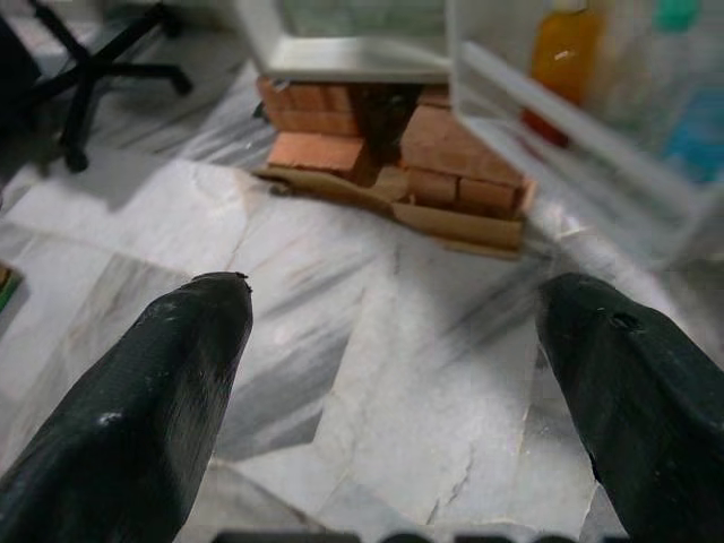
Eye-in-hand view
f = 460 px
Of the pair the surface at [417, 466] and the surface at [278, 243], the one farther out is the surface at [278, 243].
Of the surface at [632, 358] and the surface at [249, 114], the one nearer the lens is the surface at [632, 358].
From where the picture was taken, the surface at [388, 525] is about 68.1 centimetres away.
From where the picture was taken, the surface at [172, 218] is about 106.8 centimetres away.
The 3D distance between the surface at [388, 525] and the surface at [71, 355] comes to 73.5 centimetres.
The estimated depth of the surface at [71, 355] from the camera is 95.8 centimetres.
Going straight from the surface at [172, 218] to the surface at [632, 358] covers 112.4 centimetres.
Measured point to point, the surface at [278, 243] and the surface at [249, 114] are 41.8 centimetres apart.
